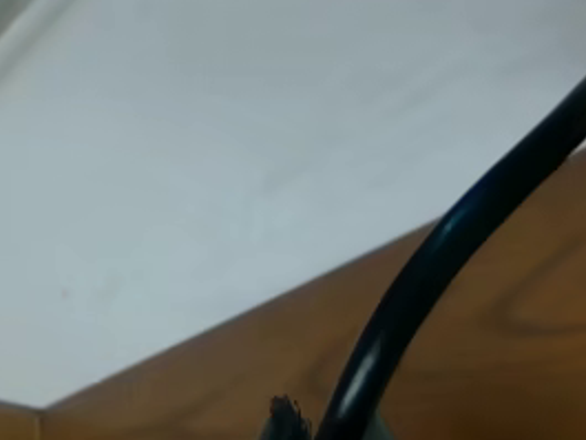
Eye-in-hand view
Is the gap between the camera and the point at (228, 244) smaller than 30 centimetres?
No.

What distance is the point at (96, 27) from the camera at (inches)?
Roughly 16.6 inches.

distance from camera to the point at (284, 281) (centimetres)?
Roughly 70.1 centimetres.

